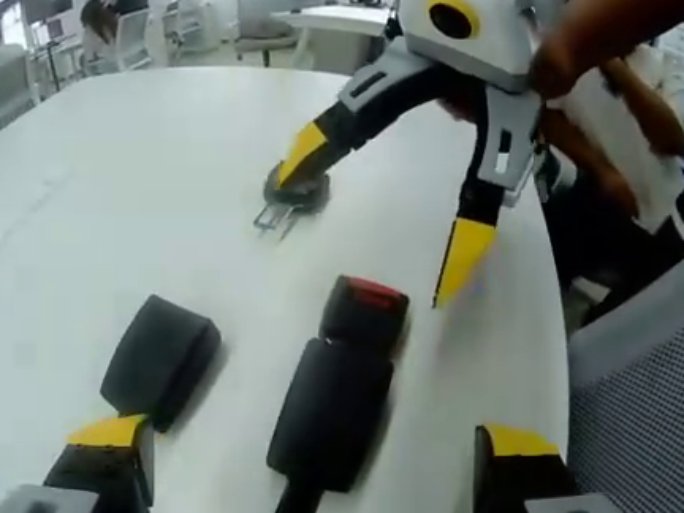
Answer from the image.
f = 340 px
[request] Along the viewing direction, how far away is the spot at pixel x=276, y=89?
[reply] 0.525 meters
[request] Along the viewing direction, how far away is the spot at pixel x=277, y=266?
[reply] 0.250 meters
[request] Along the viewing direction, how far away is the spot at pixel x=37, y=301?
[reply] 0.193 meters
[request] Along the viewing direction, how far away is the spot at pixel x=450, y=350?
[reply] 0.215 meters
[request] Along the viewing direction, how far away is the spot at pixel x=64, y=341?
[reply] 0.177 meters
[request] Along the viewing direction, how far away is the spot at pixel x=395, y=455?
[reply] 0.164 meters
[request] distance from camera to the spot at pixel x=444, y=342?
[reply] 0.219 meters
